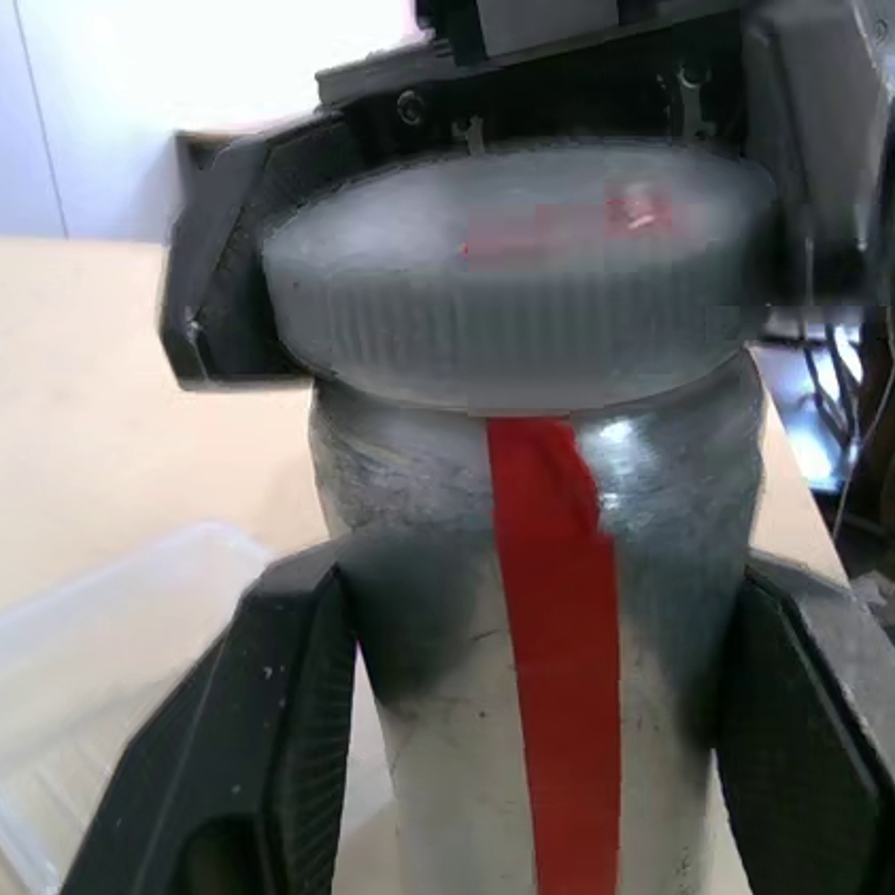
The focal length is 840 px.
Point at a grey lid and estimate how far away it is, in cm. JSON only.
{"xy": [564, 277], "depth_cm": 6.0}
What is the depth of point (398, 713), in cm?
8.9
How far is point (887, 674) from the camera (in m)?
0.067
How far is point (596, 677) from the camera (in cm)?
7.6
